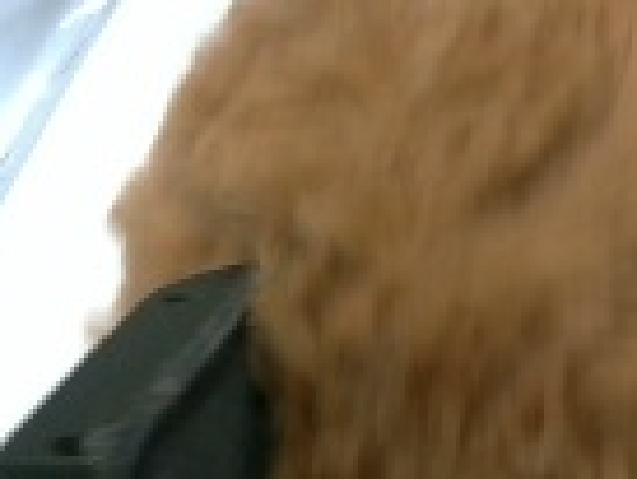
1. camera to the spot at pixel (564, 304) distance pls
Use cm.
8.2 centimetres.
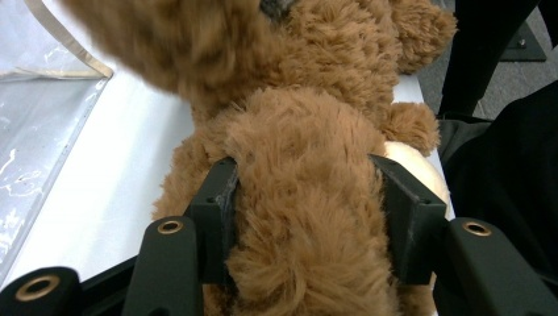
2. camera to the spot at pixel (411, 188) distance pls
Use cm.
7.7 centimetres.
